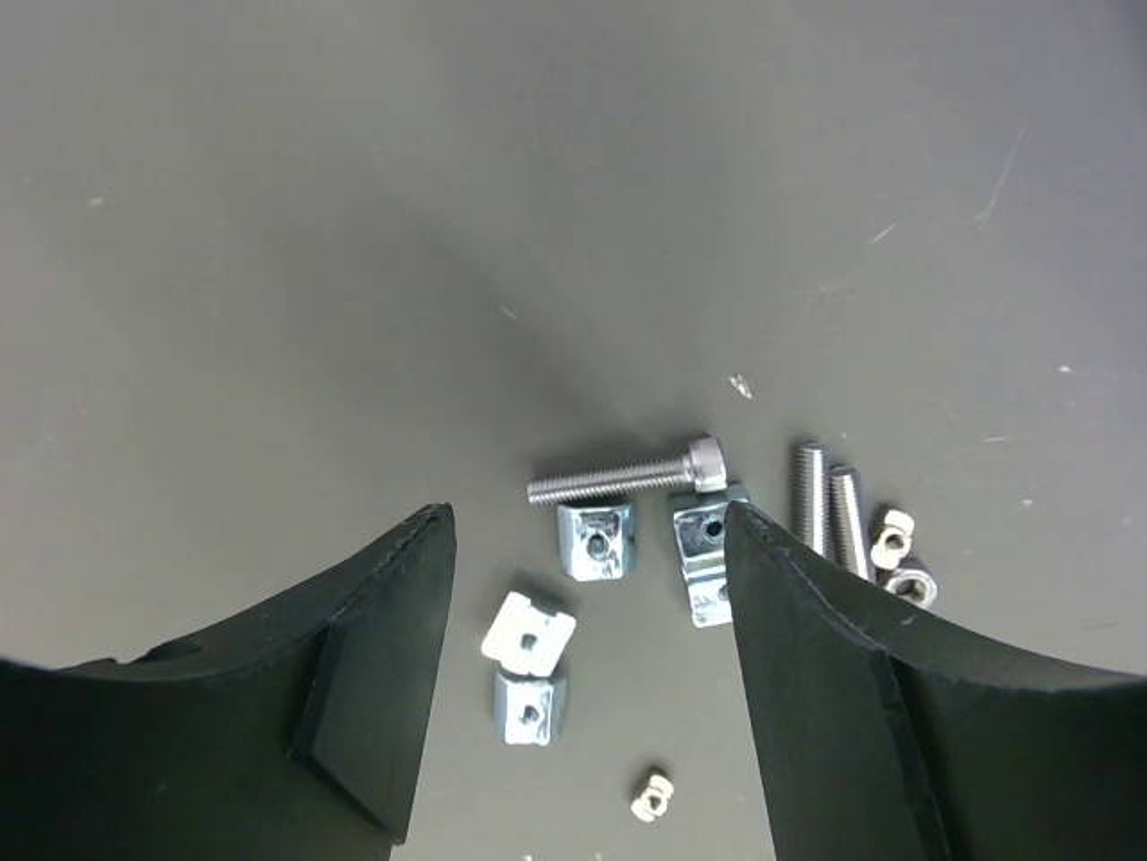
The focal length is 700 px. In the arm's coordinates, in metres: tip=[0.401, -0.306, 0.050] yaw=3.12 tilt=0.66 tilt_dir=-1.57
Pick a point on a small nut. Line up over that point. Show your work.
Small nut: pixel (651, 802)
Going straight down, the gripper lands at: (590, 485)
Offset right in the picture ~ 0.017 m
Offset up in the picture ~ -0.097 m
Picture right, in the arm's axes = (cos(yaw), sin(yaw)) = (cos(3.12), sin(3.12)) = (-1.000, 0.022)
Picture up, in the arm's axes = (-sin(yaw), cos(yaw)) = (-0.022, -1.000)
Move = offset right * picture right + offset up * picture up = 0.017 * (-1.000, 0.022) + (-0.097) * (-0.022, -1.000) = (-0.015, 0.097) m
Goal = tip + move = (0.401, -0.306) + (-0.015, 0.097) = (0.386, -0.209) m
Length of the move = sqrt((-0.015)**2 + 0.097**2) = 0.098 m
Lined up before the move (within 0.02 m)? 0.098 >= 0.02, so no
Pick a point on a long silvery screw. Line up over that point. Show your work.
Long silvery screw: pixel (810, 501)
Going straight down, the gripper lands at: (590, 485)
Offset right in the picture ~ 0.055 m
Offset up in the picture ~ -0.005 m
Picture right, in the arm's axes = (cos(yaw), sin(yaw)) = (cos(3.12), sin(3.12)) = (-1.000, 0.022)
Picture up, in the arm's axes = (-sin(yaw), cos(yaw)) = (-0.022, -1.000)
Move = offset right * picture right + offset up * picture up = 0.055 * (-1.000, 0.022) + (-0.005) * (-0.022, -1.000) = (-0.055, 0.006) m
Goal = tip + move = (0.401, -0.306) + (-0.055, 0.006) = (0.346, -0.300) m
Length of the move = sqrt((-0.055)**2 + 0.006**2) = 0.055 m
Lined up before the move (within 0.02 m)? 0.055 >= 0.02, so no
